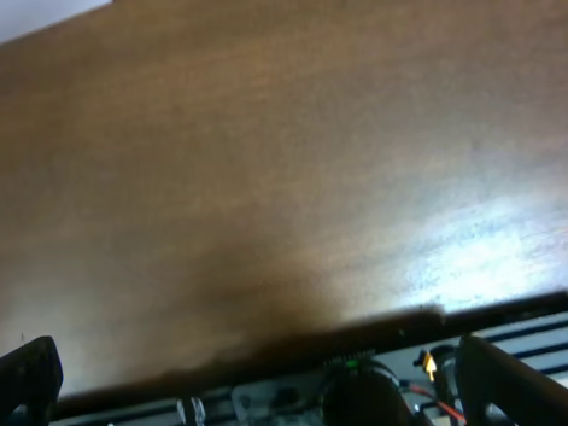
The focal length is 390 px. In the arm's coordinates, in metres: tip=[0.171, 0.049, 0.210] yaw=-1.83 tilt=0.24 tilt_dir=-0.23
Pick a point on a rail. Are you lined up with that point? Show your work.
Rail: at (517, 338)
Spot straight below the gripper: (252, 207)
Gap right in the image ≈ 0.213 m
Gap up in the image ≈ -0.102 m
Image right, in the arm's axes = (cos(yaw), sin(yaw)) = (cos(-1.83), sin(-1.83)) = (-0.256, -0.967)
Image up, in the arm's axes = (-sin(yaw), cos(yaw)) = (0.967, -0.256)
Move = gap right × image right + gap up × image up = 0.213 × (-0.256, -0.967) + (-0.102) × (0.967, -0.256) = (-0.153, -0.180) m
Target = tip + move = (0.171, 0.049) + (-0.153, -0.180) = (0.018, -0.131) m
Distance to move = √((-0.153)² + (-0.180)²) = 0.236 m
Lined up (within 0.02 m)? 0.236 ≥ 0.02, so no
